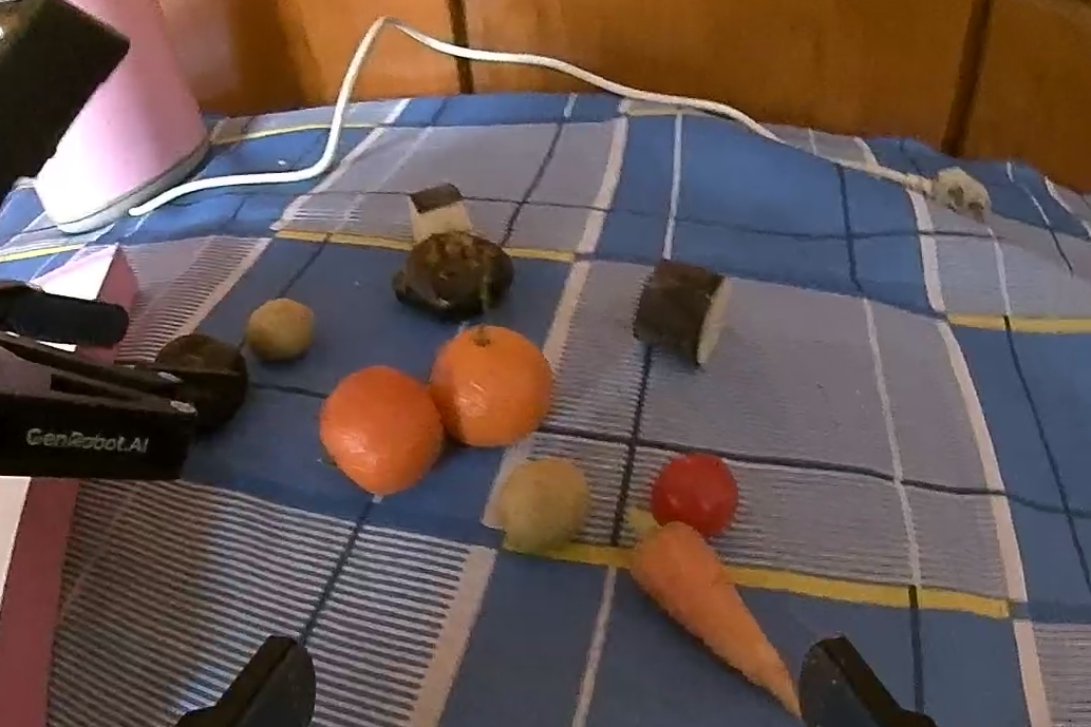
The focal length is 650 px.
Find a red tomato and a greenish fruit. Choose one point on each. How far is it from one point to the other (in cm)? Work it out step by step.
Red tomato: pixel (695, 494), depth ≈ 17.9 cm
Greenish fruit: pixel (541, 503), depth ≈ 18.0 cm
Difference across the image ≈ 4.3 cm
Depth difference = 18.0 − 17.9 = 0.1 cm
Straight-line distance = √(difference across the image² + depth difference²) = √(4.3² + 0.1²) = 4.3 cm
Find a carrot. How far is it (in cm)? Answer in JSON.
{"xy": [706, 606], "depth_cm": 16.1}
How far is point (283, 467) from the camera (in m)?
0.214
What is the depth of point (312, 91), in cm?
47.5
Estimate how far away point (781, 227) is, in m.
0.310
